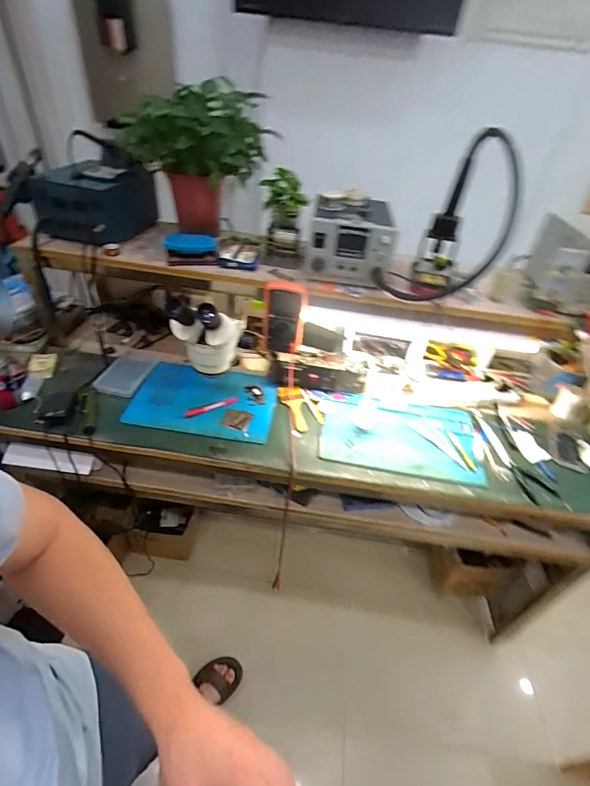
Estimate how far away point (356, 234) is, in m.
0.858
